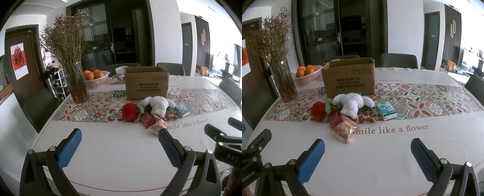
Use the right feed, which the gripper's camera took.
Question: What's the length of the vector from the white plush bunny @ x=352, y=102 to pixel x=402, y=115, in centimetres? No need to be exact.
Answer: 19

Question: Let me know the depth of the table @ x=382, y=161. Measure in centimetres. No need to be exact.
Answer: 23

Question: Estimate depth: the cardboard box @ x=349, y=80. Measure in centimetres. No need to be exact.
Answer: 45

